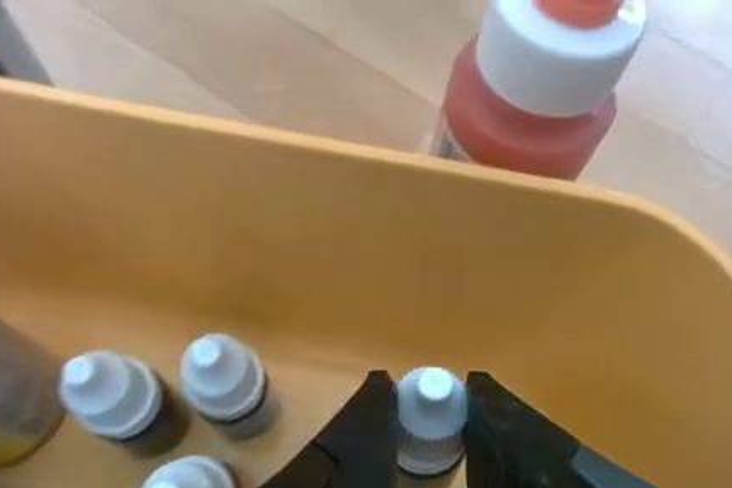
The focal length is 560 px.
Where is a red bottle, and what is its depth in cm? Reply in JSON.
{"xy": [540, 67], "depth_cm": 9.4}
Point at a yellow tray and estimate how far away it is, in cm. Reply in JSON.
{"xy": [140, 226], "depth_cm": 12.6}
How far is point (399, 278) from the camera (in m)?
0.128
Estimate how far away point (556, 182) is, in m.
0.098
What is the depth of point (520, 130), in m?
0.105
